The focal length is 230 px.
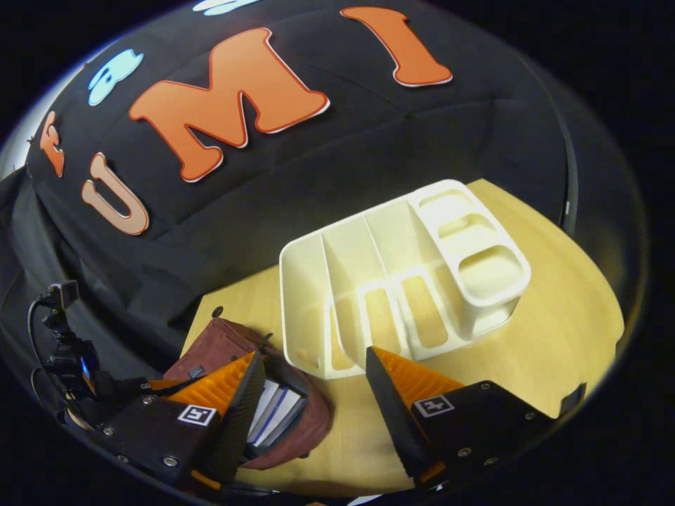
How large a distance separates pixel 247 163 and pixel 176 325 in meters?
0.72

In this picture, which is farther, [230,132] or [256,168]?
[256,168]

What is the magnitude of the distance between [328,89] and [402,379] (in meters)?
0.46

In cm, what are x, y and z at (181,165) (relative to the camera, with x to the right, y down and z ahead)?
(-32.2, -21.9, 36.4)

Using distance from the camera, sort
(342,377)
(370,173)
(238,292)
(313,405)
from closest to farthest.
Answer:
(313,405), (342,377), (370,173), (238,292)

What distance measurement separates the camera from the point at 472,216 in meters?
0.28

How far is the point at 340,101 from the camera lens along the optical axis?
1.079ft

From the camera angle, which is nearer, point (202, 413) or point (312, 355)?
point (202, 413)

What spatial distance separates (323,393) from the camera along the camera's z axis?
313 millimetres

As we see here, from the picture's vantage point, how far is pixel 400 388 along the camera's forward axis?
0.284ft

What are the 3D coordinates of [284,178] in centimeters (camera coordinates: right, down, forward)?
(-10.8, -18.1, 44.5)

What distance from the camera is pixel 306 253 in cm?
40.7

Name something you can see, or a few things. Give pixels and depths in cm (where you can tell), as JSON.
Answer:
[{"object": "counter", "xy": [557, 330]}, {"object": "bookshelf", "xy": [403, 281], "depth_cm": 43.7}, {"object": "schoolbag", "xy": [219, 344], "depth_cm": 39.4}, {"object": "books", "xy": [275, 414], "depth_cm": 27.6}]

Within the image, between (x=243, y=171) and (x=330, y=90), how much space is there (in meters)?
0.26

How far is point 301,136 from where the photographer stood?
377mm

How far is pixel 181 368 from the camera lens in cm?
35.8

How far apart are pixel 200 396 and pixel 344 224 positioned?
341 mm

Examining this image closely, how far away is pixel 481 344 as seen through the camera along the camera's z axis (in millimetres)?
276
